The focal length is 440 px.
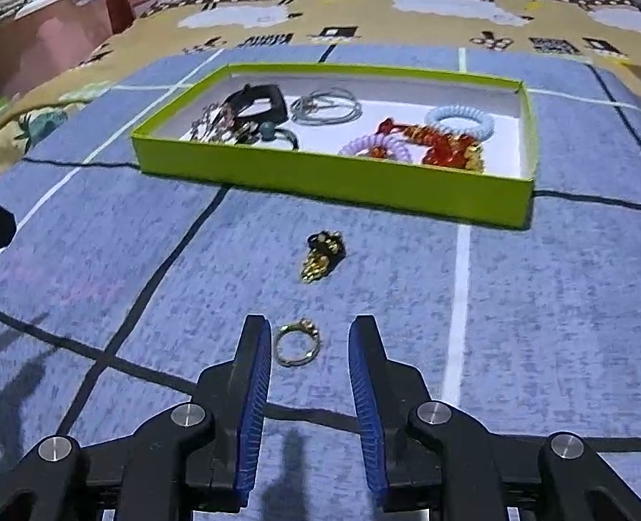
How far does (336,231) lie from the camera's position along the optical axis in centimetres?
24.4

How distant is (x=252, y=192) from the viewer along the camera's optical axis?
0.282 m

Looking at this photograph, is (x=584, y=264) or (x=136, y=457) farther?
(x=584, y=264)

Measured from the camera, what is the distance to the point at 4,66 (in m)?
0.905

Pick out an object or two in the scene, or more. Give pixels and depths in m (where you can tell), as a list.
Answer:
- gold-and-black brooch (322,255): 0.227 m
- small ring (296,342)
- blue checked blanket (596,312): 0.185 m
- lime-green tray (330,180): 0.258 m

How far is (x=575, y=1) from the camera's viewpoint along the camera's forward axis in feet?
3.181

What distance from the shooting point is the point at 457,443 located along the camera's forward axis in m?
0.071

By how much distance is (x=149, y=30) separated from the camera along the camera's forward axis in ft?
3.199

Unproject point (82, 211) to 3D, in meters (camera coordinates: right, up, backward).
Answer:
(-0.175, 0.033, -0.290)

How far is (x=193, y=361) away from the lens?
0.191 meters

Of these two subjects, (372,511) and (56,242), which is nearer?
(372,511)

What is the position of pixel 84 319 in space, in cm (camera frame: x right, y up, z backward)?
(-12.6, -3.4, -21.2)

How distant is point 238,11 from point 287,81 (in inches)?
31.93

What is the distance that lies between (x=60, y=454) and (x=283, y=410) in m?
0.114

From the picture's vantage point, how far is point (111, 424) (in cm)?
16.7

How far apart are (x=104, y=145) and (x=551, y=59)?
1.607 ft

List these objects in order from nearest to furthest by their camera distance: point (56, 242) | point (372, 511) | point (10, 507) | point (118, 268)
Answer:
point (10, 507) < point (372, 511) < point (118, 268) < point (56, 242)

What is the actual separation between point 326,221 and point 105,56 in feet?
2.841
